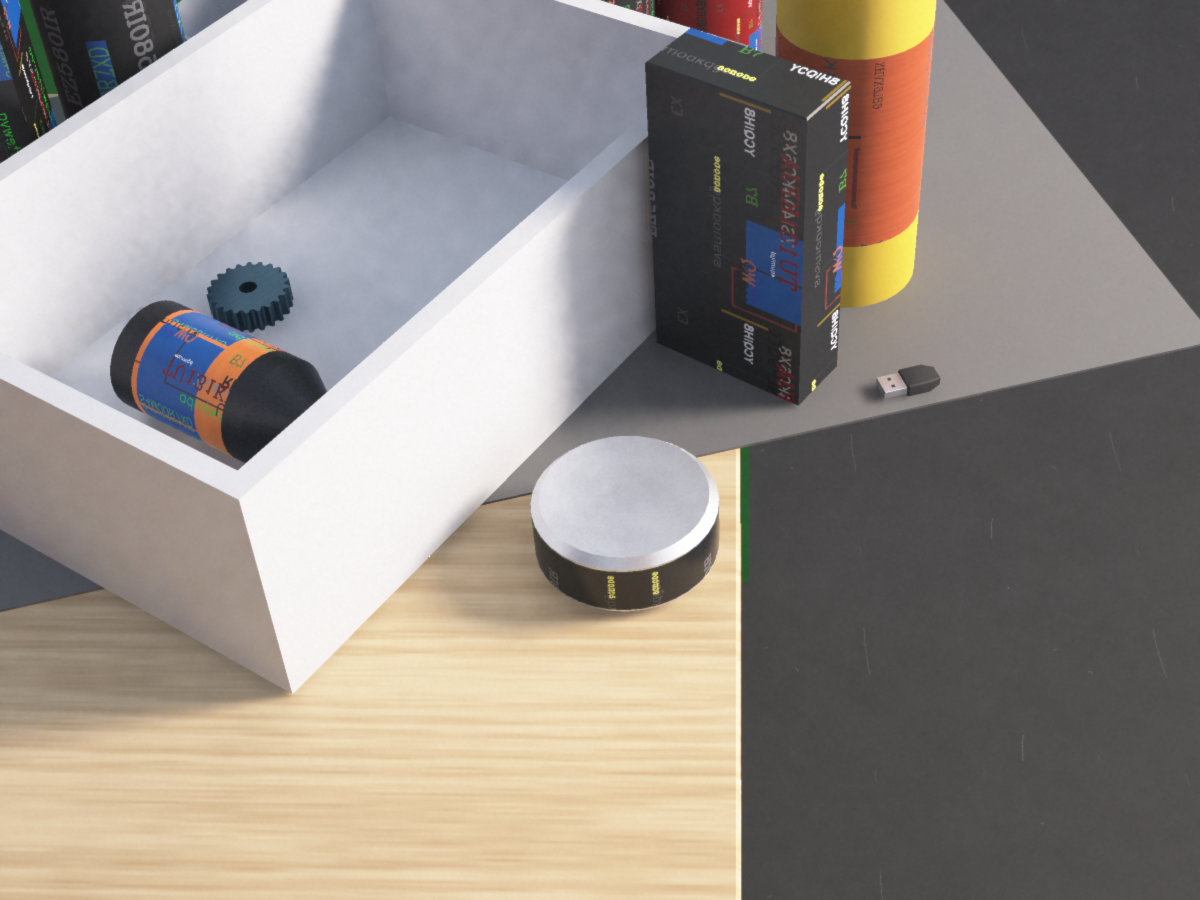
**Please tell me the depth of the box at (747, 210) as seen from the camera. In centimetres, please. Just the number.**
83.0

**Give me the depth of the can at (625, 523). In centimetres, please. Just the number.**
79.2

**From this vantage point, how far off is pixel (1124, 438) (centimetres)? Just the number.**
202.9

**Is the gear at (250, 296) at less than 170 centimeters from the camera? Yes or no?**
Yes.

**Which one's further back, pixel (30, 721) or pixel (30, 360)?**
pixel (30, 360)

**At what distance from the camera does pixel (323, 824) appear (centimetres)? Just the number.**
72.8

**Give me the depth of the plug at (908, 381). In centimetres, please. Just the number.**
88.8

